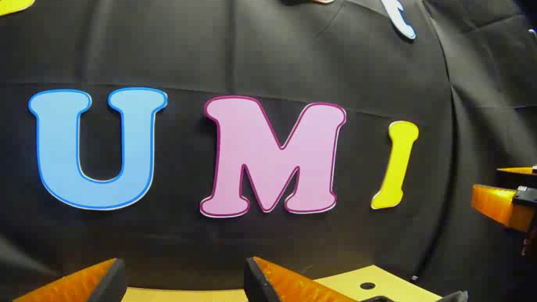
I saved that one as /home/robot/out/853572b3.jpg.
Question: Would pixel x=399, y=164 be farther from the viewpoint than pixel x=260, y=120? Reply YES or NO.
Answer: YES

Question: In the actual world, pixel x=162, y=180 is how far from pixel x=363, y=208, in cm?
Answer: 58.0 cm

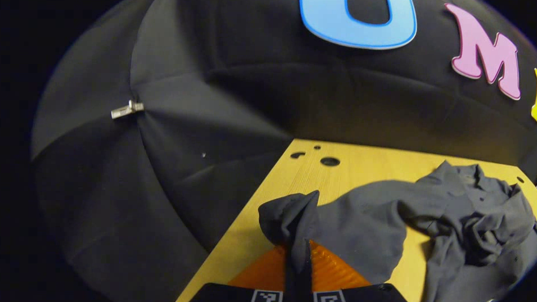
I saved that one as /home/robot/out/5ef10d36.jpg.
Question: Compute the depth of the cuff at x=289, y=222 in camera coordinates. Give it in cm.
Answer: 14.1 cm

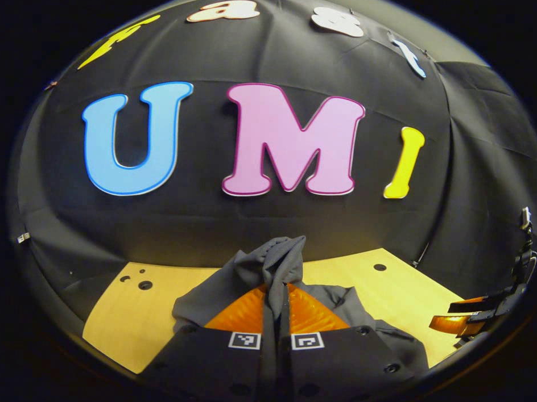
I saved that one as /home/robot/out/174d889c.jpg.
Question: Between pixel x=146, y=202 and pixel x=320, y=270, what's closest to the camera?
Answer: pixel x=146, y=202

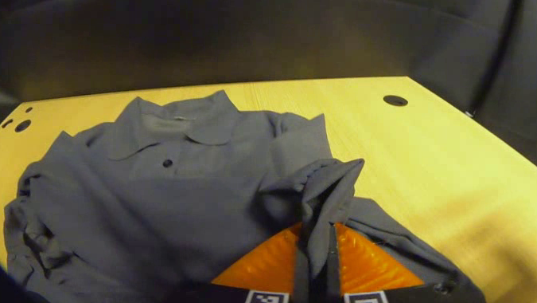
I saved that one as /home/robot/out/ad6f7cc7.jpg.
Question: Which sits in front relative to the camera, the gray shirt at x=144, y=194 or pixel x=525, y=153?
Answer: the gray shirt at x=144, y=194

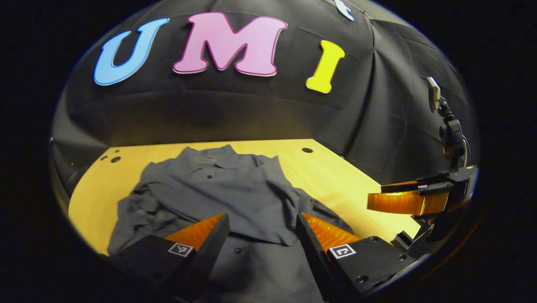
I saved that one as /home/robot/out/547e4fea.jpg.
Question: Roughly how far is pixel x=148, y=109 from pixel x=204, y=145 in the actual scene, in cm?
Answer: 28.8 cm

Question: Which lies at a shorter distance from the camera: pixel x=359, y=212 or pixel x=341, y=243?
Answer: pixel x=341, y=243

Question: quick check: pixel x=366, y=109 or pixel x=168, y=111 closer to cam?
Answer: pixel x=168, y=111

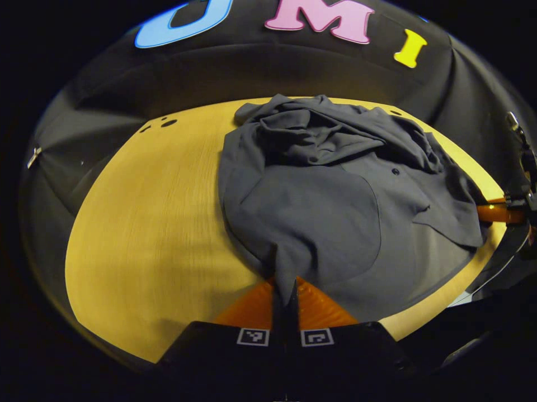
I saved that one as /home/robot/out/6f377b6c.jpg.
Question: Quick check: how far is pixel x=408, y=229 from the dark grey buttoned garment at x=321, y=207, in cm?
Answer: 11.1 cm

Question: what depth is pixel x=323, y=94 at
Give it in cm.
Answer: 53.2 cm

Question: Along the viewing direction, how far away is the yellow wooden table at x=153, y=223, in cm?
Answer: 19.3 cm

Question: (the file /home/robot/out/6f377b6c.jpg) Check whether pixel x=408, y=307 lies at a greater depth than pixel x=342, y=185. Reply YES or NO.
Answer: NO

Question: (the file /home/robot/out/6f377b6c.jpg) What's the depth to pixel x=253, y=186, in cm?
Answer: 20.6 cm

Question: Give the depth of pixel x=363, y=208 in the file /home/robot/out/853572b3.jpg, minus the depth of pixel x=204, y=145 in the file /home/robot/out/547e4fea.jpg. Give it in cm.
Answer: 17.6 cm

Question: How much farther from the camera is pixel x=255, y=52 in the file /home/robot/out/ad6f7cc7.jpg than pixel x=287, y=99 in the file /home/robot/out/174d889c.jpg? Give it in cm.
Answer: 7.6 cm

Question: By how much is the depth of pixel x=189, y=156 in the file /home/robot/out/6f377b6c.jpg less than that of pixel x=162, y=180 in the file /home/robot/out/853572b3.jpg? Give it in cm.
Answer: 21.7 cm

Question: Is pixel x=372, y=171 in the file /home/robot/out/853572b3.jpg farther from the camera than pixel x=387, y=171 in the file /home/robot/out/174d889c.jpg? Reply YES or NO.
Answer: YES

